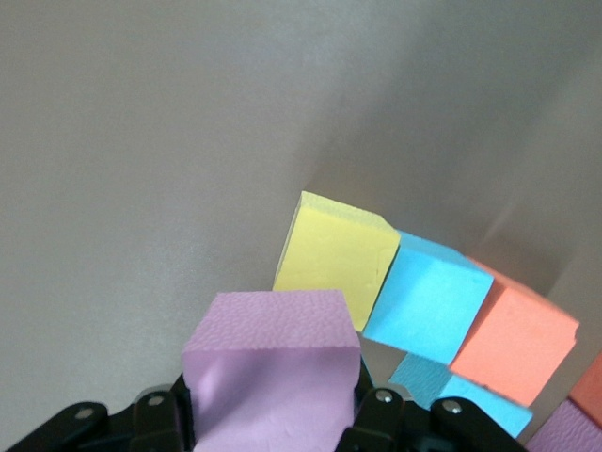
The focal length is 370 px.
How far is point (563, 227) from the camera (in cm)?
26.2
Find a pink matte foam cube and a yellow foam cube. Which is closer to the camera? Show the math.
Pink matte foam cube: pixel (273, 363), depth ≈ 11.3 cm
Yellow foam cube: pixel (337, 255), depth ≈ 20.2 cm
Comparison: 11.3 < 20.2
Closer: pink matte foam cube
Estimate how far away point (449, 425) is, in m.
0.098
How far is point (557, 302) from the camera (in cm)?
27.6
